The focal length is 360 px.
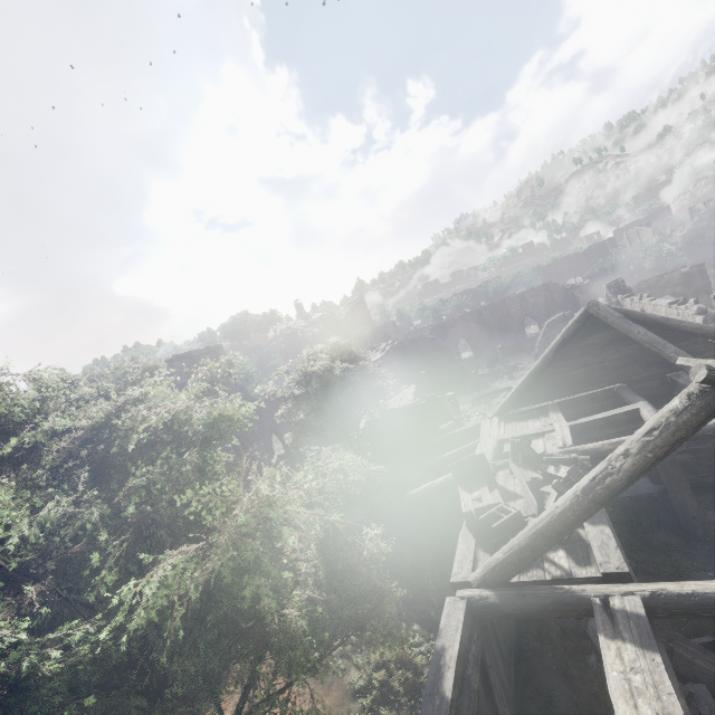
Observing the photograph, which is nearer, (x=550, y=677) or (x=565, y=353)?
(x=550, y=677)

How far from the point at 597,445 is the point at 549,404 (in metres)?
4.37

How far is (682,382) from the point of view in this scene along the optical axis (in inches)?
441

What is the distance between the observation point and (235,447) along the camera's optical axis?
20938 mm

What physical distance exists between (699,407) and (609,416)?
23.8 feet

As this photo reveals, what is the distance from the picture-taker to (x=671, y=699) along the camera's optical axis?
3.81m

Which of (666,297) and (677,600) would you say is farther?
(666,297)

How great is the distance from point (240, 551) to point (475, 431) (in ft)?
45.1

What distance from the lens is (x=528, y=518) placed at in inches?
293

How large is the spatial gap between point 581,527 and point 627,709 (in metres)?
3.39

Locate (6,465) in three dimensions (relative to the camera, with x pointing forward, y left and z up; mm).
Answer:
(7168, 7045, -2162)

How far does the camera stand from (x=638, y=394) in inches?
501

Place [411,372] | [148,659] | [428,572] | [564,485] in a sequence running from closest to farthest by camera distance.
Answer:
[148,659] → [564,485] → [428,572] → [411,372]

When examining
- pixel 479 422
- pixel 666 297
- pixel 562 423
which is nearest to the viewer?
pixel 562 423

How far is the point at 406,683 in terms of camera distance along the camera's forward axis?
26.4 feet

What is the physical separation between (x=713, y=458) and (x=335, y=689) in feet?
46.9

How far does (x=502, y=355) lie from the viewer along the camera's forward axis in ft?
111

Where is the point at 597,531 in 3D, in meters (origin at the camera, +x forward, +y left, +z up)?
(6.49, -4.35, -3.15)

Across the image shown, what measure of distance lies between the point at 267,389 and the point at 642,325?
696 inches

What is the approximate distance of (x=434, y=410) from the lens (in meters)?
19.6

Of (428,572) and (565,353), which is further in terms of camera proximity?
(565,353)

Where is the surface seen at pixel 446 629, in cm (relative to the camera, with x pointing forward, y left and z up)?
(568, -141, -432)

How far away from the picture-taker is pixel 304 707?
7793 millimetres
